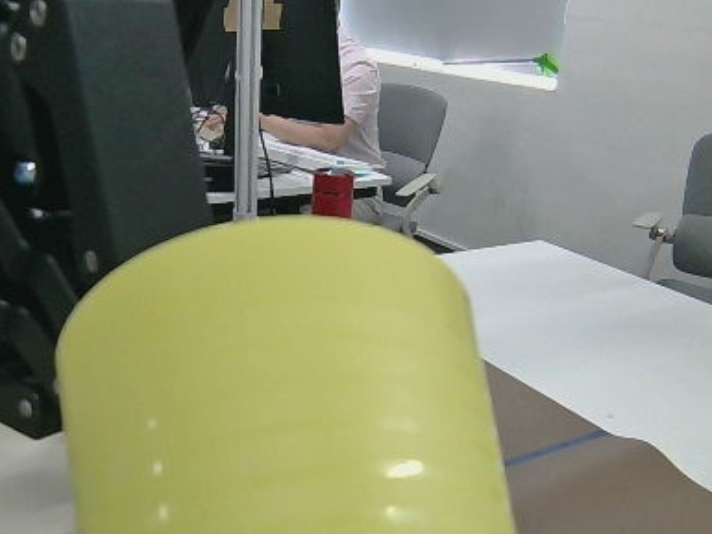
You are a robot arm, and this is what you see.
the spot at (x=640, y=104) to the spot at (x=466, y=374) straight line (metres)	3.059
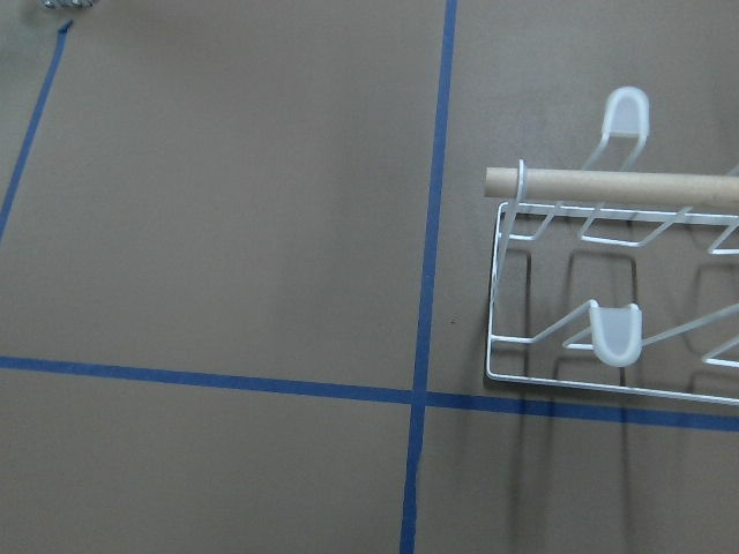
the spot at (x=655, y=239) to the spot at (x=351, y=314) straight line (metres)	0.228
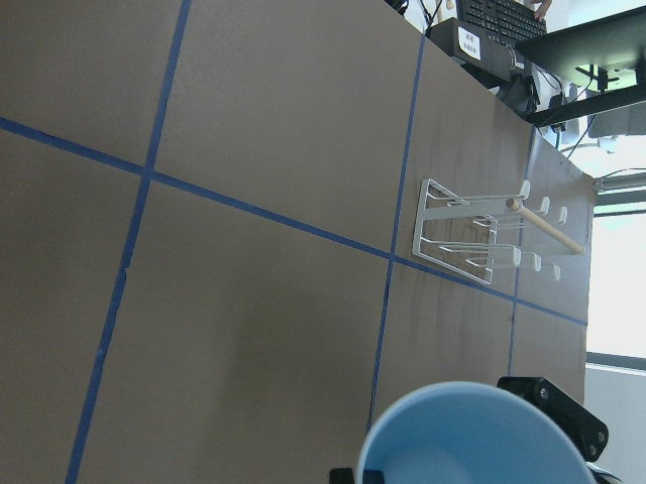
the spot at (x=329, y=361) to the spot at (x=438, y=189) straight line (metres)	0.365
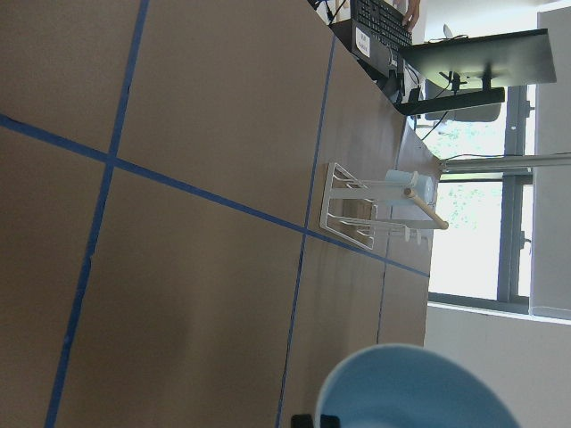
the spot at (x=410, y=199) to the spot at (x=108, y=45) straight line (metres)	0.511
